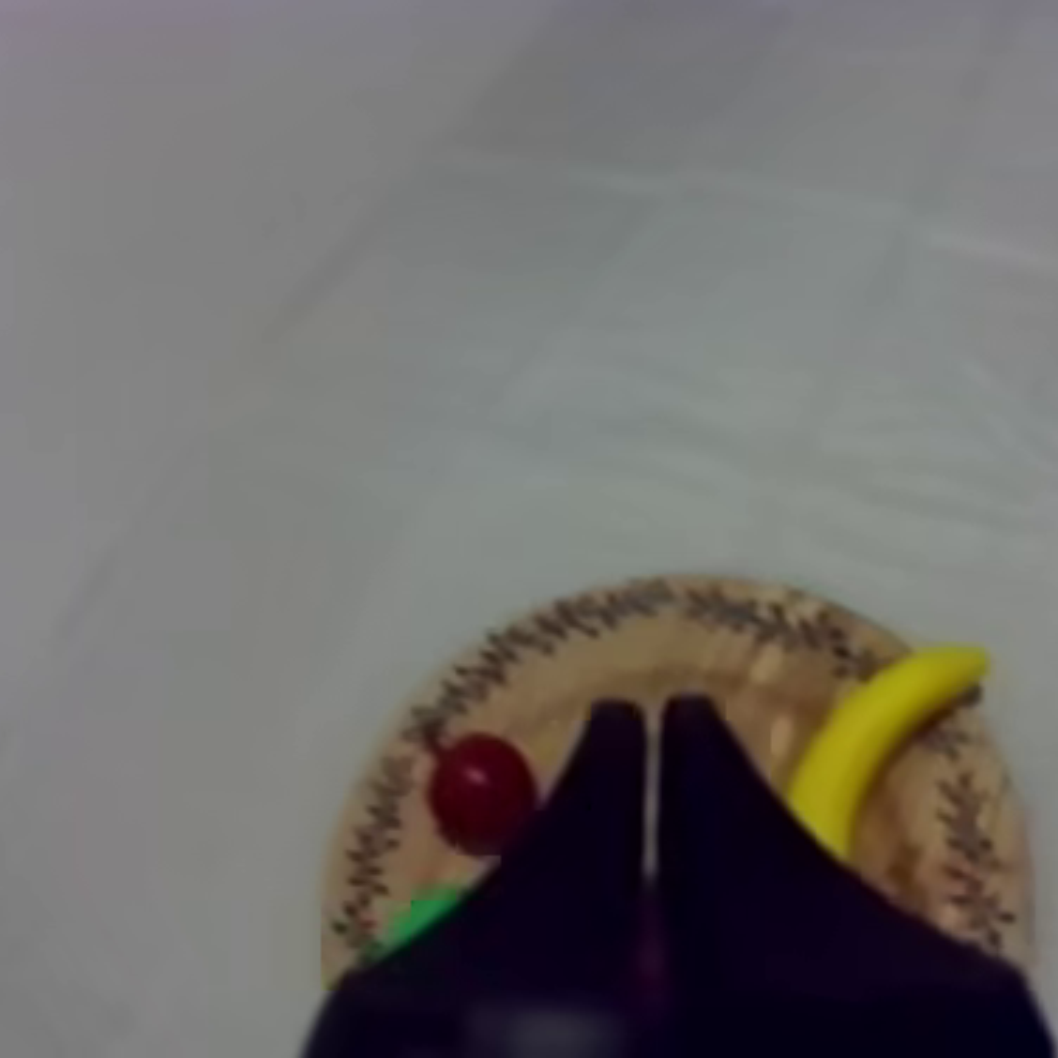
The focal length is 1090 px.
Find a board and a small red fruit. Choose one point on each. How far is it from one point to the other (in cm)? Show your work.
Board: pixel (704, 654), depth ≈ 54.3 cm
Small red fruit: pixel (482, 792), depth ≈ 48.1 cm
Gap in the image plane ≈ 11.8 cm
Depth gap = 54.3 - 48.1 = 6.2 cm
Distance = √(gap in the image plane² + depth gap²) = √(11.8² + 6.2²) = 13.3 cm
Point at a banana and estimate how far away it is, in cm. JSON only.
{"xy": [887, 738], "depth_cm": 46.4}
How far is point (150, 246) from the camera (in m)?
0.627
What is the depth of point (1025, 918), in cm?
42.6
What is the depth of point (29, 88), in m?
0.517
